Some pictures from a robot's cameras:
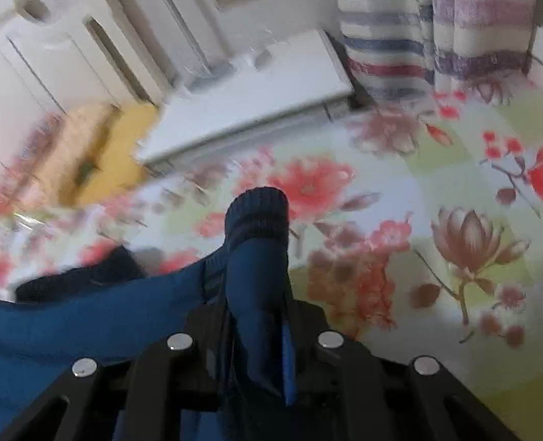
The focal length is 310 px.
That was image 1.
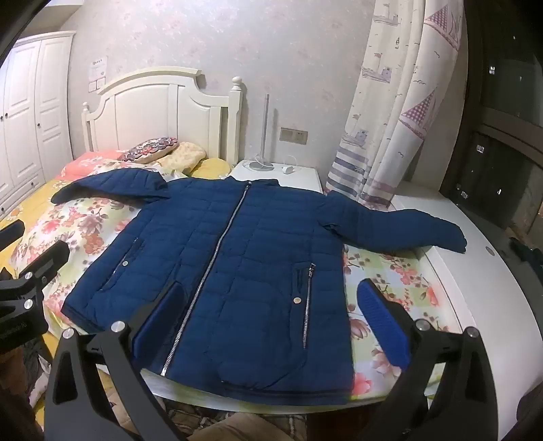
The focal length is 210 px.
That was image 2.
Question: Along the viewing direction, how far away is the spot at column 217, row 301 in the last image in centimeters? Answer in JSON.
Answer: {"answer_cm": 32.2}

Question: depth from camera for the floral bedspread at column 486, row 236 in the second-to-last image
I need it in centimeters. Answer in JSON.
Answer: {"answer_cm": 17.7}

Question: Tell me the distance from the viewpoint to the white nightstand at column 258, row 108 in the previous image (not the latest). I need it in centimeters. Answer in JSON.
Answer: {"answer_cm": 65.7}

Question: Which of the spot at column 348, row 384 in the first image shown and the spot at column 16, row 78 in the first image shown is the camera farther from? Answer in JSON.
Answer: {"answer": "spot at column 16, row 78 in the first image shown"}

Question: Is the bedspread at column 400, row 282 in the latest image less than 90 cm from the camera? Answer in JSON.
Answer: {"answer": true}

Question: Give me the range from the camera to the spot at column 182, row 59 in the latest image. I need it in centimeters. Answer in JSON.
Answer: {"answer_cm": 99.7}

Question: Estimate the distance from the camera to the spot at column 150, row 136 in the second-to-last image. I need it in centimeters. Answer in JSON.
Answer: {"answer_cm": 80.4}

